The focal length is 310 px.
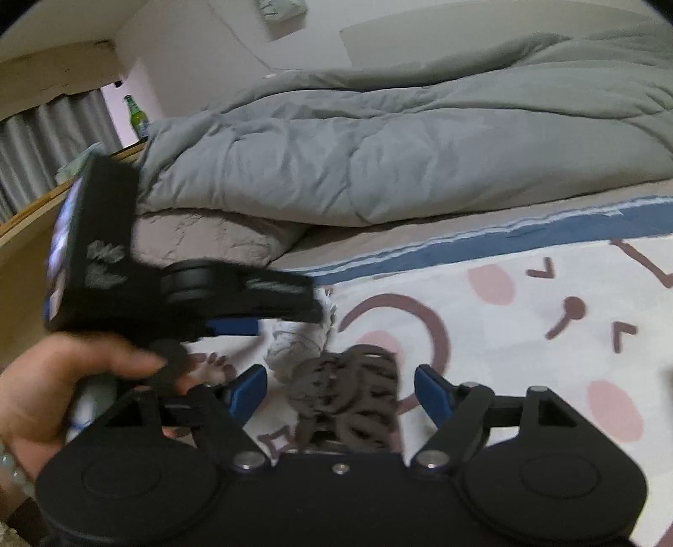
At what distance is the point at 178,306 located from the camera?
131 millimetres

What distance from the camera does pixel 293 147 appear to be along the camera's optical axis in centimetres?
42.4

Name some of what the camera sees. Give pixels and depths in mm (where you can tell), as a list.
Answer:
- green bottle [136,116]: 816 mm
- white sock [295,341]: 227 mm
- dark grey patterned sock [349,391]: 124 mm
- wooden ledge [25,227]

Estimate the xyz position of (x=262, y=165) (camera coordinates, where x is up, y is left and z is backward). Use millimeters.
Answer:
(180, 115, -411)

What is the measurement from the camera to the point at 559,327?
0.17 m

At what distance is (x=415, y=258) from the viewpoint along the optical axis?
0.992 ft

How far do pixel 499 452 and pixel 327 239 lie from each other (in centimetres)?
45.9

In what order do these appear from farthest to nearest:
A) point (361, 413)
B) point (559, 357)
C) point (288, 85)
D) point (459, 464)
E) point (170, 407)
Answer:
1. point (288, 85)
2. point (559, 357)
3. point (361, 413)
4. point (170, 407)
5. point (459, 464)

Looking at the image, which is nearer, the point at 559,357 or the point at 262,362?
the point at 559,357

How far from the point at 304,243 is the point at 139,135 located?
89.7 centimetres

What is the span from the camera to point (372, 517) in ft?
0.14

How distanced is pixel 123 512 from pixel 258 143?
489 millimetres

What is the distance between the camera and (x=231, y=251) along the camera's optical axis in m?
0.44

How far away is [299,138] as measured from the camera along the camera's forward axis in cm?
43.8

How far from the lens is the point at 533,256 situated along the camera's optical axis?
0.704 feet

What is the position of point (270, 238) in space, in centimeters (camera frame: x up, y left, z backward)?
(8.5, 11.6, -48.5)

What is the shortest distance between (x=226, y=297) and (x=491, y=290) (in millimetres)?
179
